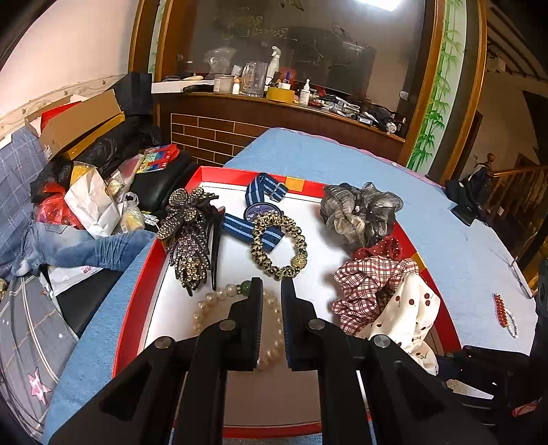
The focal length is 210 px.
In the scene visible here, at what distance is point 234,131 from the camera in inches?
31.78

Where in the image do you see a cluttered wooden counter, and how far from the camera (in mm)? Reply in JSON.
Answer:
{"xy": [274, 115], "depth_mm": 731}

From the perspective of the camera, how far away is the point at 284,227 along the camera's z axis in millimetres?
203

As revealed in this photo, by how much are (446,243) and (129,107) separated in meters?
1.297

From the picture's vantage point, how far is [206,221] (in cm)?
15.7

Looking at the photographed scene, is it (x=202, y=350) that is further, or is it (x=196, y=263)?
(x=196, y=263)

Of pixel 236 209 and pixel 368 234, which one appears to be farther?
pixel 236 209

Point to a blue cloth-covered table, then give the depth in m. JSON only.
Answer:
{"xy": [343, 161], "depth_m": 0.474}

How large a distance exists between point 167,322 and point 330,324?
11.3 cm

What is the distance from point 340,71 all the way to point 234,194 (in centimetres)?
85.6

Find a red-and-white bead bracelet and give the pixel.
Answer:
(505, 315)

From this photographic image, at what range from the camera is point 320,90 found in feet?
2.510

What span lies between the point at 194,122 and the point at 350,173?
2.529 ft

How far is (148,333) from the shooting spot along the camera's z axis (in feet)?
0.380

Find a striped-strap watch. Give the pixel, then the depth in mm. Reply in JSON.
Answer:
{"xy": [260, 205], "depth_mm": 223}

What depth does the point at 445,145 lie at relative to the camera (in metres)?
0.699

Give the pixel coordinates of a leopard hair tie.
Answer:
[277,246]

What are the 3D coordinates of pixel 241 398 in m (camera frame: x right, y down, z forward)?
(-0.019, 0.104, 0.098)

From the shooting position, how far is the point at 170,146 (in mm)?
820

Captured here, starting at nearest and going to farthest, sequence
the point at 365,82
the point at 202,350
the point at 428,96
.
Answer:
the point at 202,350 < the point at 428,96 < the point at 365,82

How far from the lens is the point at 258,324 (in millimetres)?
82

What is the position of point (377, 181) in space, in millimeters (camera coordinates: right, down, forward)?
(240, -111, 432)

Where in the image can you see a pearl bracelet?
(206, 308)
